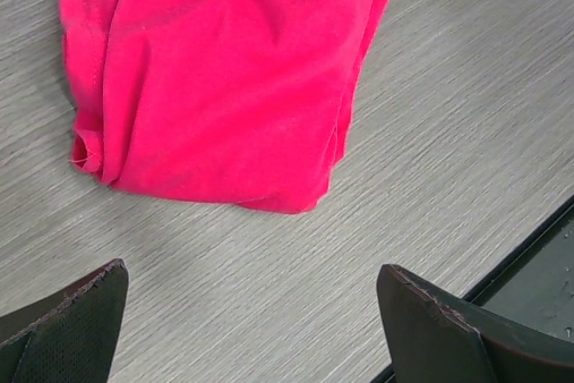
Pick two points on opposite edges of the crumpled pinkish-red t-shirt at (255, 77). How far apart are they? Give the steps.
Actual size: about 17.9 cm
Endpoints: (67, 77), (359, 77)
Apparent size = 359 - 67 = 292 px
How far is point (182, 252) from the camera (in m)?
0.289
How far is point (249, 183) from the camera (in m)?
0.268
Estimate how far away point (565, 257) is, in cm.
42.2
